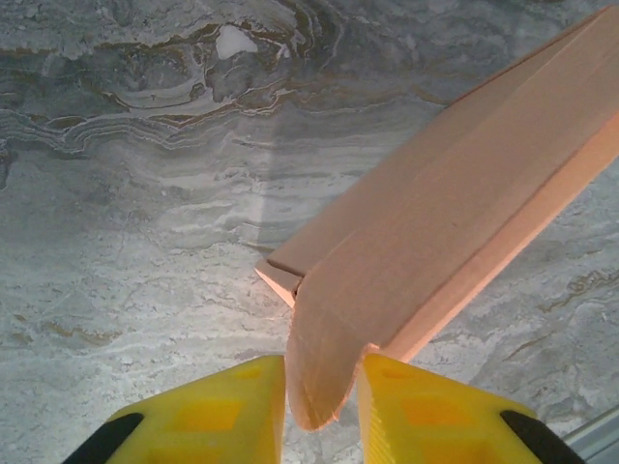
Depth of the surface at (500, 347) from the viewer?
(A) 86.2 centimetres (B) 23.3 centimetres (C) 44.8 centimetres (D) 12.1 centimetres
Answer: B
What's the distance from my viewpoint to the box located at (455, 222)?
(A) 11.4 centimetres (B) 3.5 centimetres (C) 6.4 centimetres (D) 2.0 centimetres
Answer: A
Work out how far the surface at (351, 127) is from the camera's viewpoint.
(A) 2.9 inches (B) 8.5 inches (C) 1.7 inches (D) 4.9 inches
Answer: B
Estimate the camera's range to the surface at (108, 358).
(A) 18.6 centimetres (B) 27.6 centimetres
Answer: A
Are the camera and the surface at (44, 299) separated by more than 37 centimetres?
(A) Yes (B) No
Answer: B
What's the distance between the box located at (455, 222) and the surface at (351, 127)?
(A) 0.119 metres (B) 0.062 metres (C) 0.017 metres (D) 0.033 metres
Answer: A
